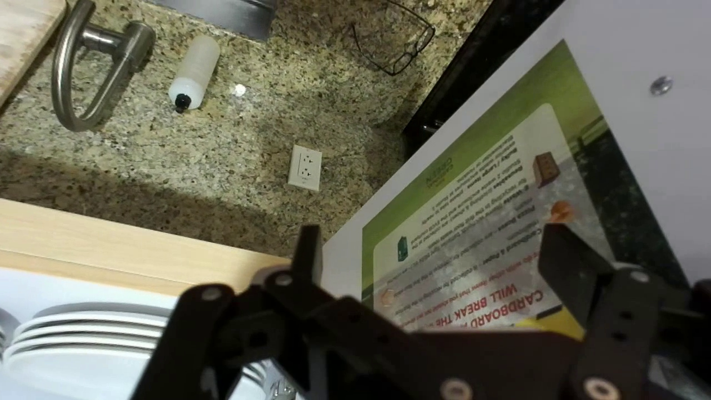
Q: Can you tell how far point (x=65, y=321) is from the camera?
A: Estimated at 38.7 cm.
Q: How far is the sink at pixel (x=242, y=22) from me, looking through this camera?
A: About 86.9 cm.
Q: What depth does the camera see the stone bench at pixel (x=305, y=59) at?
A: 91.8 cm from the camera.
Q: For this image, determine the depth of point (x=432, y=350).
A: Estimated at 7.9 cm.
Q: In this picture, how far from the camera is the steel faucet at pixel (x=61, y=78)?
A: The depth is 55.3 cm.
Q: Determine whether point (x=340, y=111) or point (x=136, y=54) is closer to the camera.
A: Point (x=136, y=54) is the nearer one.
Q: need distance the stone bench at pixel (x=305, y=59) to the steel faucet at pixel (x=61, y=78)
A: I'd say 48.7 cm.
